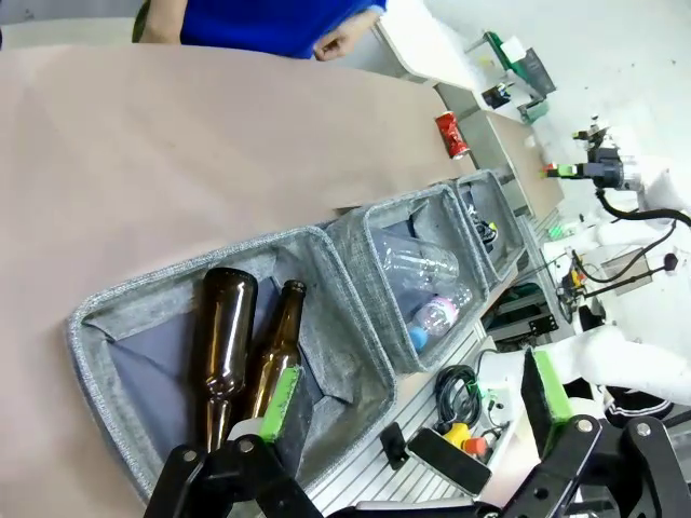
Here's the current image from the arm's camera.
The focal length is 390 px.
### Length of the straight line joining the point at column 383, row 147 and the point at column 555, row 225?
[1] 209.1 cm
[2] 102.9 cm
[1]

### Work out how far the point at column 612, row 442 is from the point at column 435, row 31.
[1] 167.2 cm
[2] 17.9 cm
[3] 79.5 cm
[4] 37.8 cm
[1]

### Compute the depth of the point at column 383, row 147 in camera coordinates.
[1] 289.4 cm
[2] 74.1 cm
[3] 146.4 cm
[2]

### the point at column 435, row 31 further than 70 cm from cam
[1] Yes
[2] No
[1]

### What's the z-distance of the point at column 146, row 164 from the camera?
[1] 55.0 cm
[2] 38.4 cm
[2]

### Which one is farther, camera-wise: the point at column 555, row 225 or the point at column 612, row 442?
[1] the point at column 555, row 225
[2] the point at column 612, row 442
[1]

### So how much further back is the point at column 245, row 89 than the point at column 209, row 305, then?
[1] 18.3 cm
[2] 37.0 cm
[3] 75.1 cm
[1]

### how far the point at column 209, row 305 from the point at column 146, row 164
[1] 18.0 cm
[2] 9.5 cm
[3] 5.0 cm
[1]

